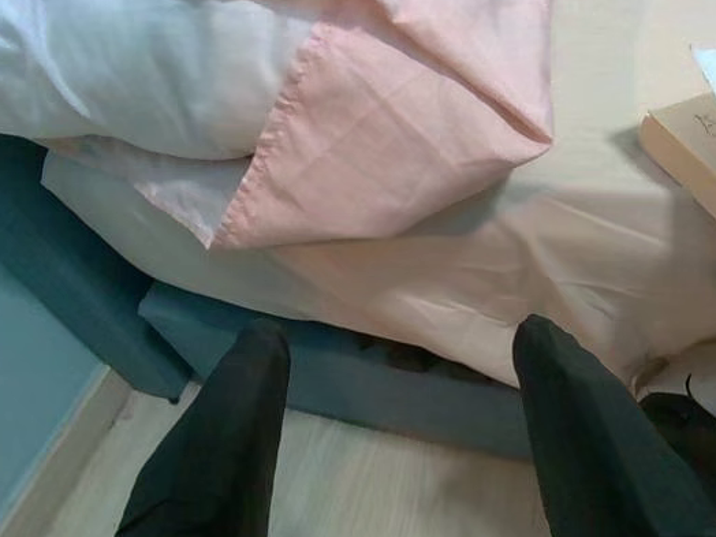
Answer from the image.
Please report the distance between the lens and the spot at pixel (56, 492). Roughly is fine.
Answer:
approximately 70cm
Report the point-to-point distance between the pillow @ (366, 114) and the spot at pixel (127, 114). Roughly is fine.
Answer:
approximately 15cm
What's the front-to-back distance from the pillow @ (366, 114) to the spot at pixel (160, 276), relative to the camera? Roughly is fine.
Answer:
approximately 26cm
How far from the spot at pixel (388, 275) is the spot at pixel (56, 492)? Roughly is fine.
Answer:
approximately 60cm
